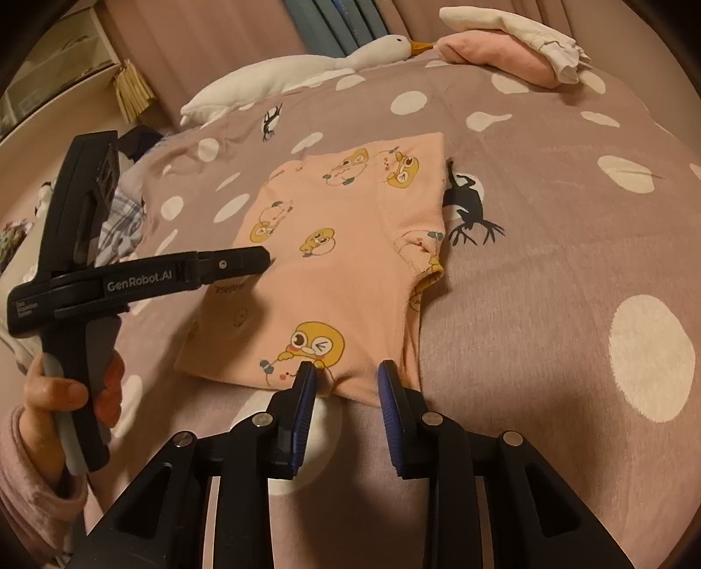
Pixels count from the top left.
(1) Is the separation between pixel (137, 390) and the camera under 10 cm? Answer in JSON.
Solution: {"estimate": false}
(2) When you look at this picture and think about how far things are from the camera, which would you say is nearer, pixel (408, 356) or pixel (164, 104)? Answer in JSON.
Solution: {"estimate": "pixel (408, 356)"}
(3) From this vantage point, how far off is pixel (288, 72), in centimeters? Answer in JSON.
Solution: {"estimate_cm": 53.9}
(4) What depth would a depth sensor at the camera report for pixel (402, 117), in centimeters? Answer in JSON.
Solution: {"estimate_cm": 34.1}
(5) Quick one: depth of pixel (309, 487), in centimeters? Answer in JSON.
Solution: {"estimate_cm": 9.7}
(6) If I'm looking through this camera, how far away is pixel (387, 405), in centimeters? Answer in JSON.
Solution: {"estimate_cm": 9.0}
